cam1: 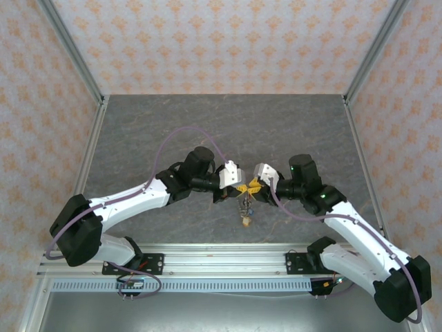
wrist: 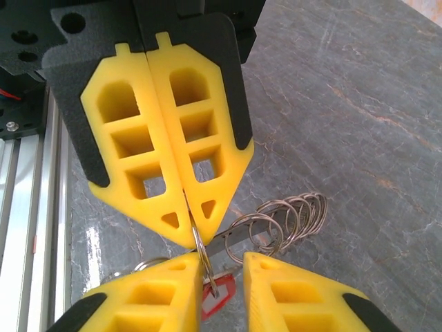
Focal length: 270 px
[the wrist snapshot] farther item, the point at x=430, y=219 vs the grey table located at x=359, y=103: grey table located at x=359, y=103
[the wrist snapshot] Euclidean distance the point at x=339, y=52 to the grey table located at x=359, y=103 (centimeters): 13
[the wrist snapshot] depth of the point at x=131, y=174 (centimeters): 8
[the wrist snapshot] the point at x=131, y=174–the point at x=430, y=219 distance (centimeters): 34
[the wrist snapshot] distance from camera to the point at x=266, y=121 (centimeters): 38
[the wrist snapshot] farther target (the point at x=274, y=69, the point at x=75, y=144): point at x=274, y=69
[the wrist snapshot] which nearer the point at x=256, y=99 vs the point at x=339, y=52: point at x=256, y=99
